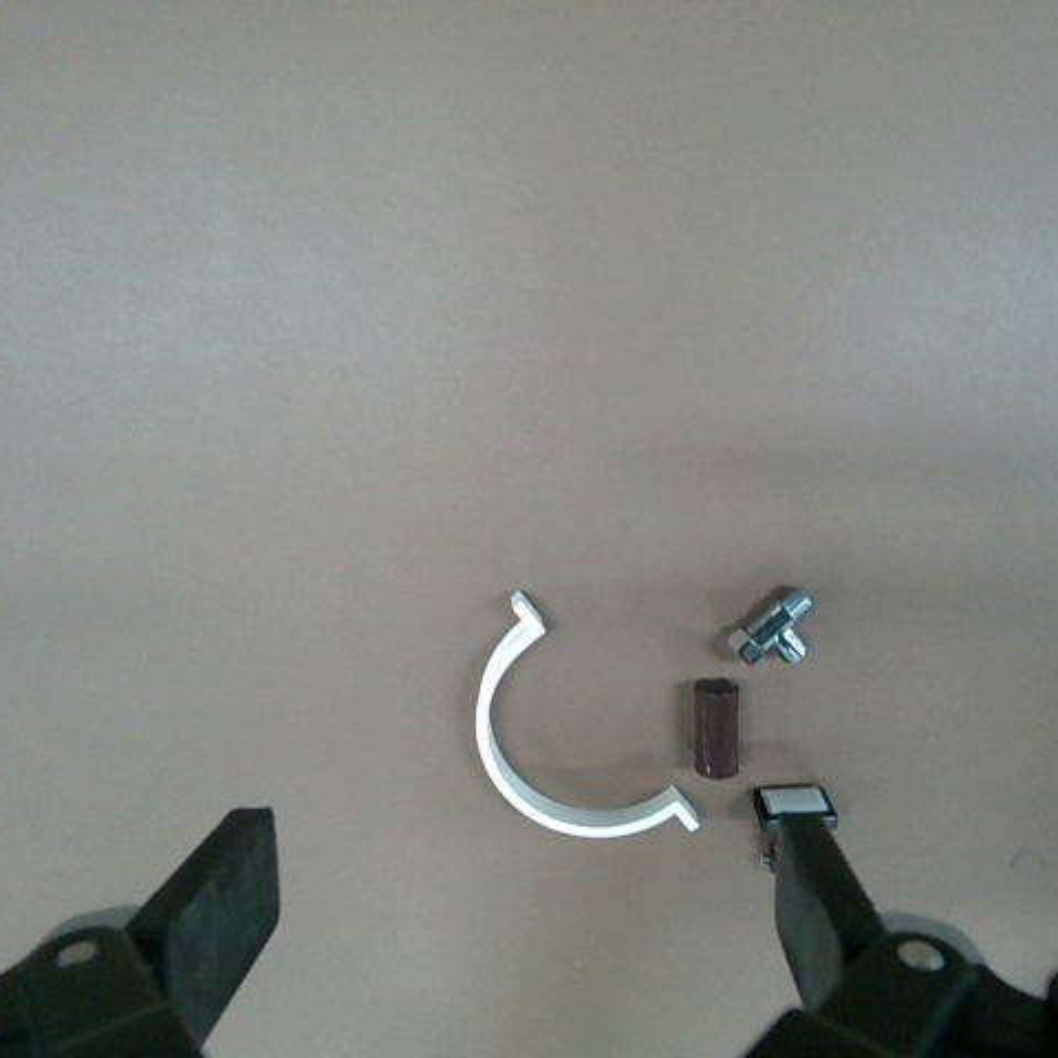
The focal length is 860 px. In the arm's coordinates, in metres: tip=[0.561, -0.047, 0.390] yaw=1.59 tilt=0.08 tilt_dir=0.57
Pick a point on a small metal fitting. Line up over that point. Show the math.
Small metal fitting: pixel (765, 633)
Where the gripper would land: (539, 542)
Offset right in the picture ≈ 0.144 m
Offset up in the picture ≈ -0.062 m
Picture right, in the arm's axes = (cos(yaw), sin(yaw)) = (cos(1.59), sin(1.59)) = (-0.019, 1.000)
Picture up, in the arm's axes = (-sin(yaw), cos(yaw)) = (-1.000, -0.019)
Move = offset right · picture right + offset up · picture up = 0.144 · (-0.019, 1.000) + (-0.062) · (-1.000, -0.019) = (0.059, 0.145) m
Goal = tip + move = (0.561, -0.047) + (0.059, 0.145) = (0.620, 0.098) m
Distance to move = √(0.059² + 0.145²) = 0.157 m
Lined up before the move (within 0.02 m)? 0.157 ≥ 0.02, so no
